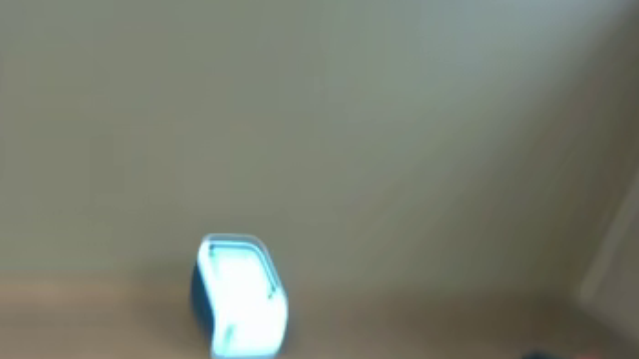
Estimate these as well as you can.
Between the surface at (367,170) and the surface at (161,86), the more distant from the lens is the surface at (367,170).
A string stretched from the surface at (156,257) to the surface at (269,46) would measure 30 cm.
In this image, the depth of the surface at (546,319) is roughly 100 cm.
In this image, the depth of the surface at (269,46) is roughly 69 cm.
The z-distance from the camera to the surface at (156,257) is 75 cm.
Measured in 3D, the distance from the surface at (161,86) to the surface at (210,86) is 6 cm.
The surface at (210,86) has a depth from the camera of 68 cm.
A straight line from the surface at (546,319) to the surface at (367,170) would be 40 cm long.
